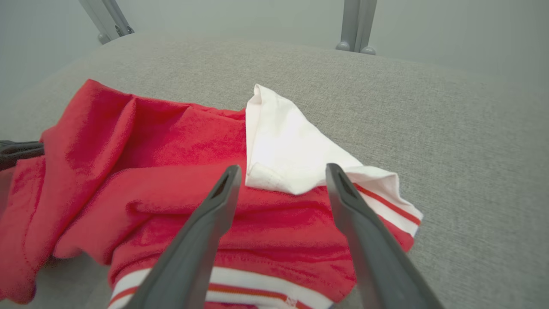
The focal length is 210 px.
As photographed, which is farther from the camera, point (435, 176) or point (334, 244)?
point (435, 176)

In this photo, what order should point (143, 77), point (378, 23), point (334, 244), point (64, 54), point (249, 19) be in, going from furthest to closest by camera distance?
point (64, 54) → point (249, 19) → point (378, 23) → point (143, 77) → point (334, 244)

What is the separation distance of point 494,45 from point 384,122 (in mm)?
460

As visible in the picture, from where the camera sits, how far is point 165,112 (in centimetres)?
20.8

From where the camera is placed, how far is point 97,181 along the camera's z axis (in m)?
0.14

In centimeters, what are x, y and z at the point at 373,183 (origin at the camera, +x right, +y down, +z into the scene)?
(6.4, 1.9, 13.5)

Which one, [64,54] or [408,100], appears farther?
[64,54]

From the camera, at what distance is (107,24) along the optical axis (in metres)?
0.94

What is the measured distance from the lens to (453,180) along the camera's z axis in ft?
0.51

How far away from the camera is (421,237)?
0.13 m

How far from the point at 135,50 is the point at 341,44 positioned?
0.50 metres

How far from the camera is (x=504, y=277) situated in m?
0.11

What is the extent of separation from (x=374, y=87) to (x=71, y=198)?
283 millimetres

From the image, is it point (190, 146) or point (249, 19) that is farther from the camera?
point (249, 19)

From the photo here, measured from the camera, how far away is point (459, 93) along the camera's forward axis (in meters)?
0.22

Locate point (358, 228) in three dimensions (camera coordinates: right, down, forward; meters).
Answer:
(0.030, 0.026, 0.074)

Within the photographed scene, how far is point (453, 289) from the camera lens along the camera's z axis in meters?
0.12

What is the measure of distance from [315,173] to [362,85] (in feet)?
0.51

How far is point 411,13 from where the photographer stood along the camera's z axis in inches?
17.75

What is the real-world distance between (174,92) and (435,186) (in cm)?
29.0

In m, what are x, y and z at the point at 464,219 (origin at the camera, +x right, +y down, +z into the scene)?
(0.127, 0.044, 0.136)

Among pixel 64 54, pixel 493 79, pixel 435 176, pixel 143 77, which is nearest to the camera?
pixel 435 176

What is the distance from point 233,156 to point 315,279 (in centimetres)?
11.2
